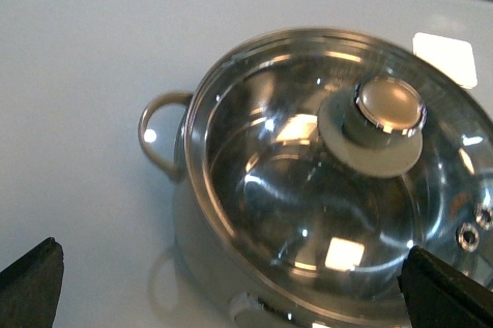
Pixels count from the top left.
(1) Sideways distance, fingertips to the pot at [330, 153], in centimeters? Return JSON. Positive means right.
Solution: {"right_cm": 8.3}
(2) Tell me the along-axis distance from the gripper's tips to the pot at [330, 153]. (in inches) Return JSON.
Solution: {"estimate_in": 6.5}
